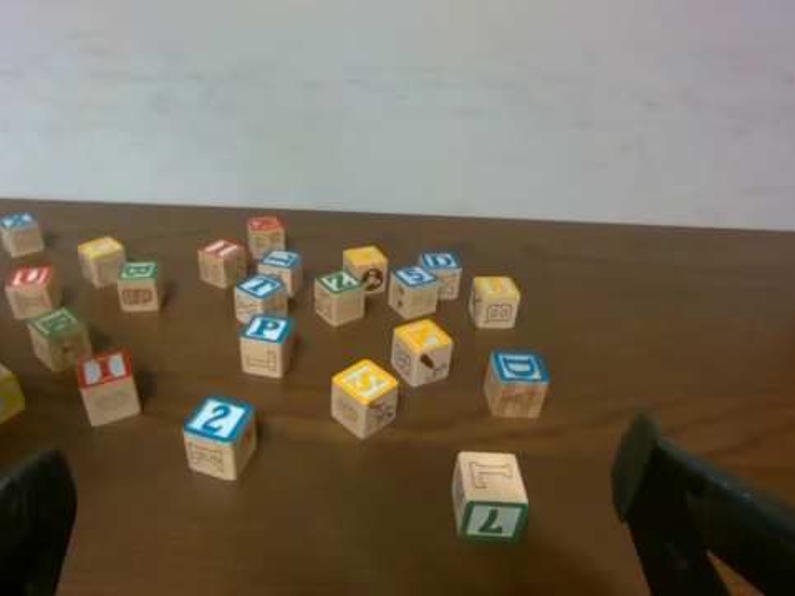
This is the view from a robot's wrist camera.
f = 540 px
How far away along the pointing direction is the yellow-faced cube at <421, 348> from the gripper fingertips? 22.9 centimetres.
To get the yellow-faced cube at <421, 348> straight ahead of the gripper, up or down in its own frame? Down.
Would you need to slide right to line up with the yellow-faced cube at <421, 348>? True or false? True.
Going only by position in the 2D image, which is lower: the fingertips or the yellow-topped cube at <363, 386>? The fingertips.
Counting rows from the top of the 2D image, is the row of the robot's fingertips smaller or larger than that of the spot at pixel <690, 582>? Smaller.
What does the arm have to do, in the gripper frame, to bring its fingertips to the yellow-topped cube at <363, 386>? Right 1.4 centimetres, down 10.7 centimetres, forward 19.1 centimetres.
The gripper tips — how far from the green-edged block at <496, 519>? 19.1 centimetres.
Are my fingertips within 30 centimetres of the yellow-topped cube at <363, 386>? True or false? True.
